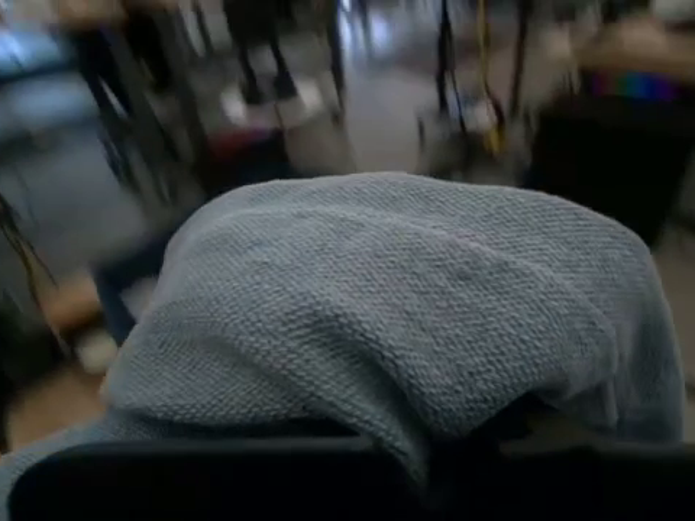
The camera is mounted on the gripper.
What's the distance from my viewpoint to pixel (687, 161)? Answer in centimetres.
169.8

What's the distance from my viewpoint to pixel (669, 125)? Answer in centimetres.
167.3

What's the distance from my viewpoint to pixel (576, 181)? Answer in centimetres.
194.9

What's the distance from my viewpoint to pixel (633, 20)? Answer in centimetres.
235.6

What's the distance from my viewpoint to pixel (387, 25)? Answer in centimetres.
381.2

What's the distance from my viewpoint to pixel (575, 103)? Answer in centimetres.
185.3

